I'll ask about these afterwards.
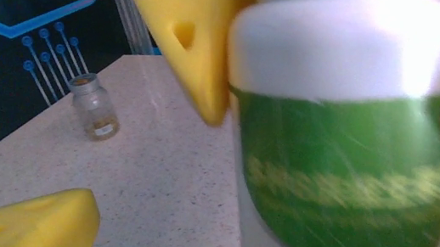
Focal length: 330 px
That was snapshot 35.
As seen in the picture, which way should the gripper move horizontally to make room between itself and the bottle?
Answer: left
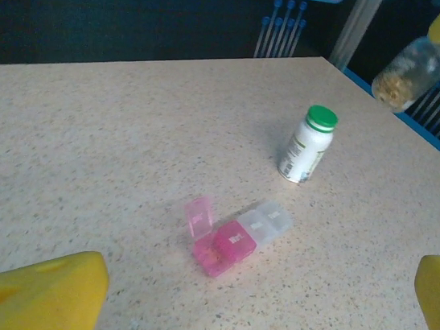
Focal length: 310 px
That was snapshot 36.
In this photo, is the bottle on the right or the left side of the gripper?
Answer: right
